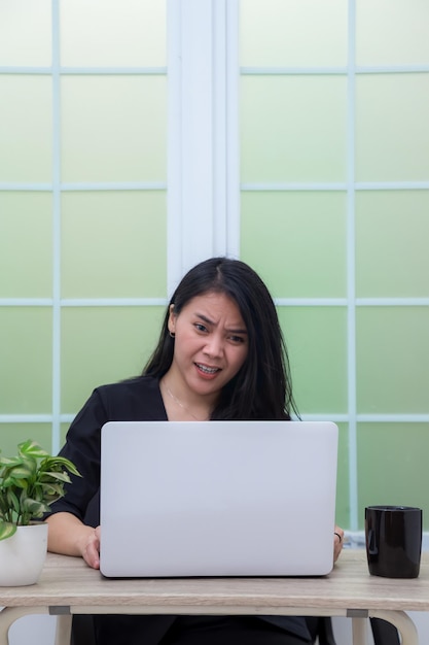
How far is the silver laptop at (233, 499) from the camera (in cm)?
212.2
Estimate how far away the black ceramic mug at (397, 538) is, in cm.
219.7
